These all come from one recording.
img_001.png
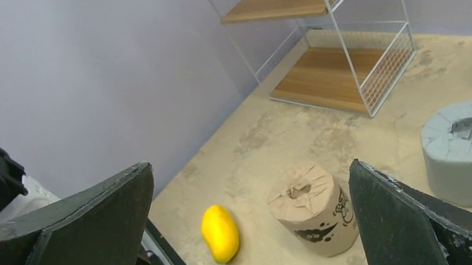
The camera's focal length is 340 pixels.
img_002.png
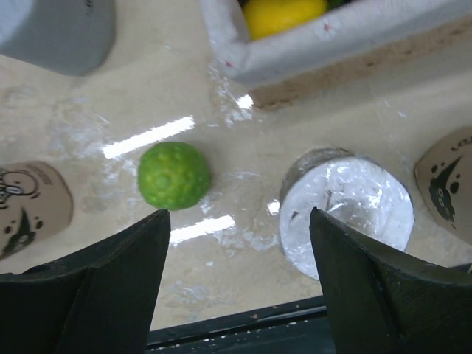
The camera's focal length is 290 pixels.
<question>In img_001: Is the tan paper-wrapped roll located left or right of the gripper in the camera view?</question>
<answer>right</answer>
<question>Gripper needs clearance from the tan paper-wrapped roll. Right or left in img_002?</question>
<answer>right</answer>
